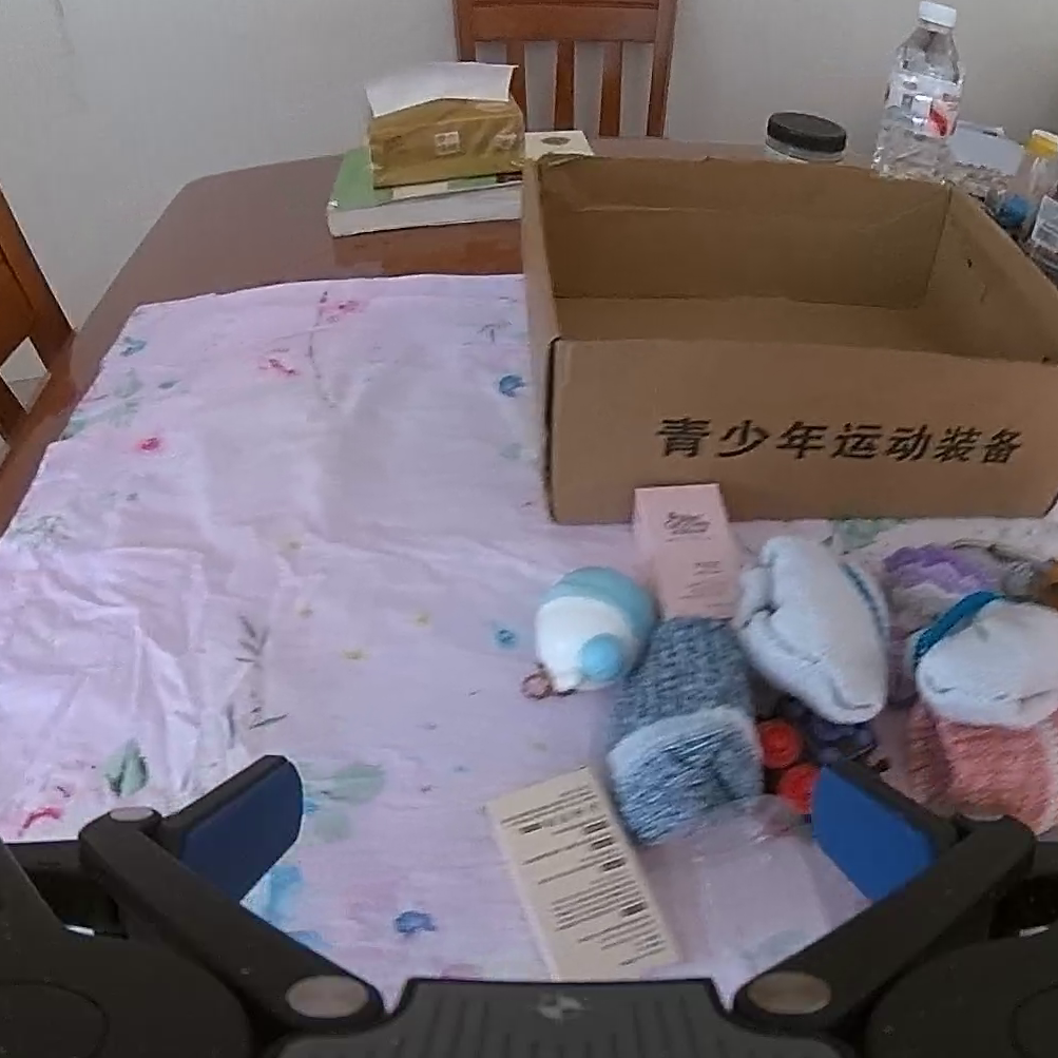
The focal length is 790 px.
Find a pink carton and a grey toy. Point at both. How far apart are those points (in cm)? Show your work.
Pink carton: pixel (681, 529), depth ≈ 34.0 cm
Grey toy: pixel (687, 752), depth ≈ 25.2 cm
Offset in the image plane ≈ 8.0 cm
Depth offset = 34.0 - 25.2 = 8.8 cm
Distance = √(offset in the image plane² + depth offset²) = √(8.0² + 8.8²) = 11.9 cm
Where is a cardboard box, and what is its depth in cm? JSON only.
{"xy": [746, 385], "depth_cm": 31.6}
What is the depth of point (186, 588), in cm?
35.0
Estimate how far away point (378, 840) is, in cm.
27.9
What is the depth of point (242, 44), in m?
1.094
